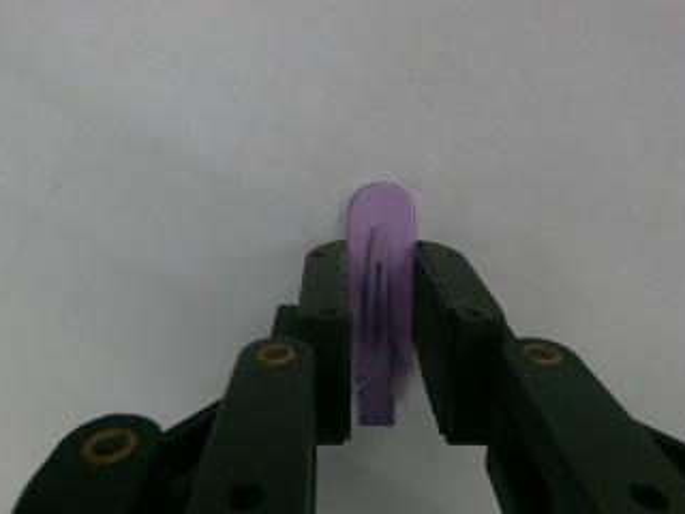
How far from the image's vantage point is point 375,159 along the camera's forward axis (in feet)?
0.35

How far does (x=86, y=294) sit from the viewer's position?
0.366 feet

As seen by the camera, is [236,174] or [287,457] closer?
[287,457]

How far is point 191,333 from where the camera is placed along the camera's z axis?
112mm

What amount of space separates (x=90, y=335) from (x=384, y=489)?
81 mm

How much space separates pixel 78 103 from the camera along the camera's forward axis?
10.8 centimetres

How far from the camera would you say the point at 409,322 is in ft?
0.30

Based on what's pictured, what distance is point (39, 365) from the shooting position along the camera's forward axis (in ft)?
0.37

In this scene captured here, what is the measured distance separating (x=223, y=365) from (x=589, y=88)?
0.11m

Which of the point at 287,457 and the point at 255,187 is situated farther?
the point at 255,187

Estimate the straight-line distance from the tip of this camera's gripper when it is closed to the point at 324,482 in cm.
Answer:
5.1

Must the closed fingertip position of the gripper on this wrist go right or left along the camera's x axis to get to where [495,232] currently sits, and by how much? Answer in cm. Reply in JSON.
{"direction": "right", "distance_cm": 2.7}

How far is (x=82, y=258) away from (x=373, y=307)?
7.2 centimetres

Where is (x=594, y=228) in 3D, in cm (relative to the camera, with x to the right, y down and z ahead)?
(5.9, -0.7, 10.9)

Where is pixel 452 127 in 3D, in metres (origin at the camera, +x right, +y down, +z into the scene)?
(0.025, -0.030, 0.107)

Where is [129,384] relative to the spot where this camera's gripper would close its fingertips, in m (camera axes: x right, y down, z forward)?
(-0.061, 0.025, 0.001)

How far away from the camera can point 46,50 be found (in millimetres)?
107

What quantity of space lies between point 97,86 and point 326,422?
9.2 cm

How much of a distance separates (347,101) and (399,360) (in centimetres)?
5.9

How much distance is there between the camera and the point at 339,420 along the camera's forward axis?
0.07 meters

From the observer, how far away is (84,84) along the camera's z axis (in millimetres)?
108

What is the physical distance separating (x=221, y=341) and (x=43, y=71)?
0.07m

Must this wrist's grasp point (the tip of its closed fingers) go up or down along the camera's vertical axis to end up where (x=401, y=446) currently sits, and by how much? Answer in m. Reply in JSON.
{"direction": "down", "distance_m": 0.040}

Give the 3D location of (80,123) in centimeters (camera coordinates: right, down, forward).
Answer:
(-6.1, -3.1, 10.8)
